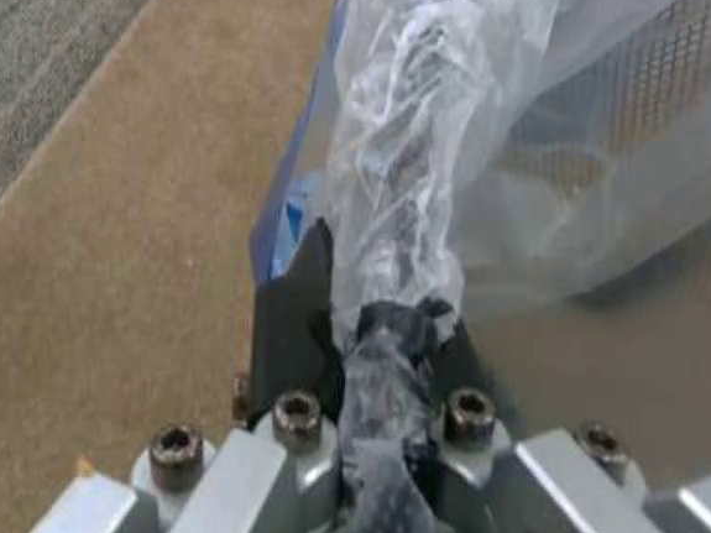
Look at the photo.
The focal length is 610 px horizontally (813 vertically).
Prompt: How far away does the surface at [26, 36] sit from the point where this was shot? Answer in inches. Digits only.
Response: 20.6

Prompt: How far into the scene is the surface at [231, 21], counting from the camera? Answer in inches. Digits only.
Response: 23.9

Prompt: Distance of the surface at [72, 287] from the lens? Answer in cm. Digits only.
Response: 43.4

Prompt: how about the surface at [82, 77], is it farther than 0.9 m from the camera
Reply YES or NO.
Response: NO

